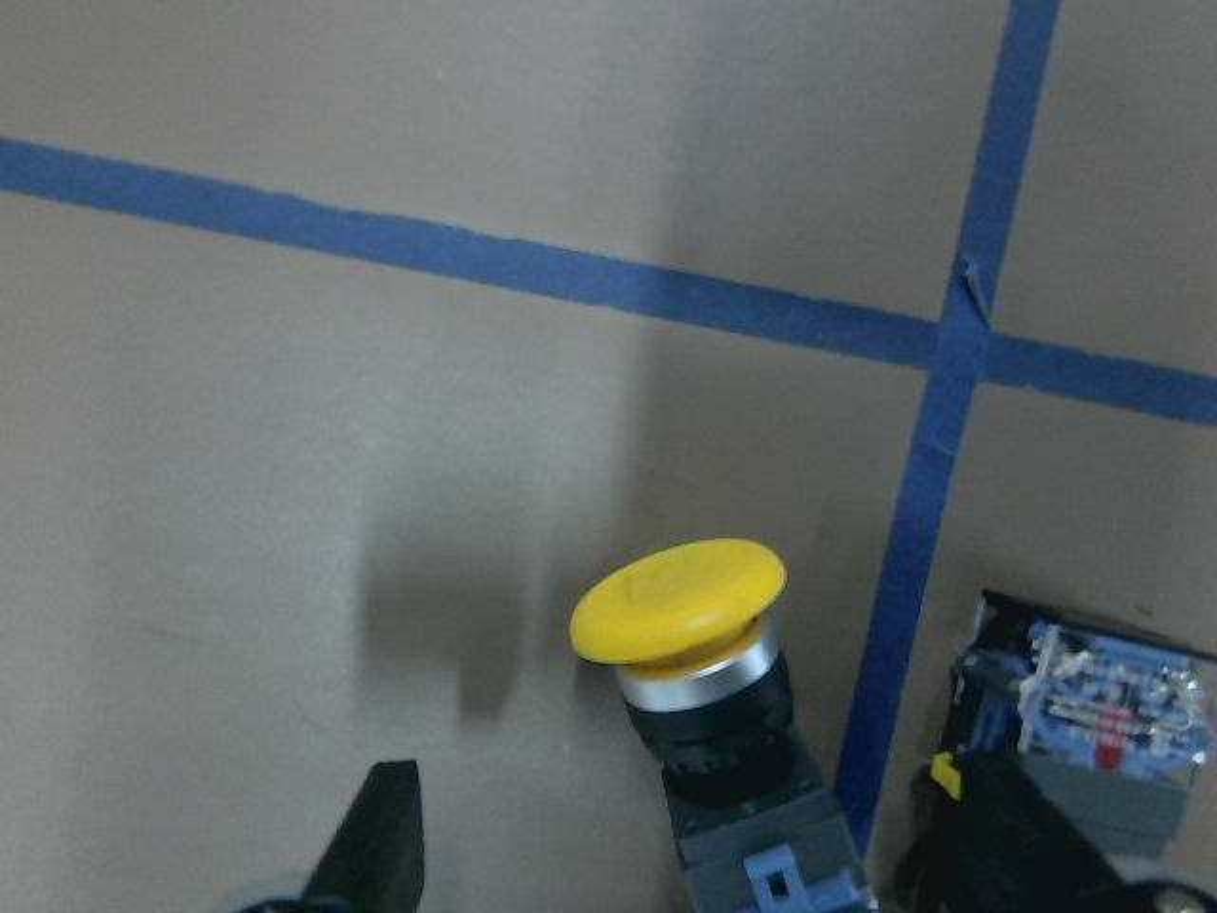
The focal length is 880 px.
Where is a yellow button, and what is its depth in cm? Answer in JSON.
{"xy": [681, 598], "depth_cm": 14.4}
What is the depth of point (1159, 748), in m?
0.15
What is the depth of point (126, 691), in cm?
17.8
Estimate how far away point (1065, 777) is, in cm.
15.5
